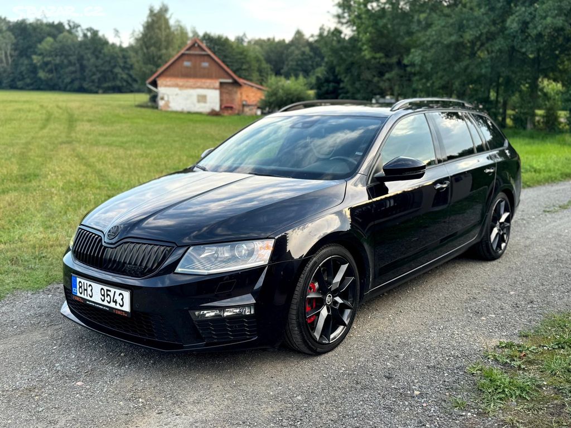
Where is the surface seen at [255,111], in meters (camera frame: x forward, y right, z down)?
(53.31, -2.96, -10.20)

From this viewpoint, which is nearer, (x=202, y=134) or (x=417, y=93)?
(x=202, y=134)

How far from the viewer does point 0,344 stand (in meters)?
3.74

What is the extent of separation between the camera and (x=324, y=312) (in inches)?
139

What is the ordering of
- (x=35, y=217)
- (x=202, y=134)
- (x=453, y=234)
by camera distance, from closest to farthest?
(x=453, y=234) < (x=35, y=217) < (x=202, y=134)

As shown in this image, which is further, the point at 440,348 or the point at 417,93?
the point at 417,93

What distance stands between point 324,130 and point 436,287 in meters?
1.81

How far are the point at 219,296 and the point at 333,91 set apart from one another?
4553cm

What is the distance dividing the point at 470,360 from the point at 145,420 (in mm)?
2058

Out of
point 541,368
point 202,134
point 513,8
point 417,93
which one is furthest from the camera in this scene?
point 417,93

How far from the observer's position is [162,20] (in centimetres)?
7675

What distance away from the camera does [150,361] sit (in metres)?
3.48

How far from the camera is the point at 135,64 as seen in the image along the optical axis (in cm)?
7531

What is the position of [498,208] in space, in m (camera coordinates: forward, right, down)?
(5.76, 2.28, -0.06)

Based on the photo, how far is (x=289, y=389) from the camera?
124 inches

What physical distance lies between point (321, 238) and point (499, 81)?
86.3 feet

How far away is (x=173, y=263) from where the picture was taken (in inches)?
121

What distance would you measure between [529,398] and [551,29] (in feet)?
68.6

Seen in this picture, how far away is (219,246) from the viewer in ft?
10.3

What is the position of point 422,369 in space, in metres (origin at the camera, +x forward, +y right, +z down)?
(3.39, 0.86, 0.98)

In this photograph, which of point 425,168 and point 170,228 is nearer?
point 170,228

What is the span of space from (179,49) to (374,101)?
255ft

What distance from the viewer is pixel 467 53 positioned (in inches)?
1045
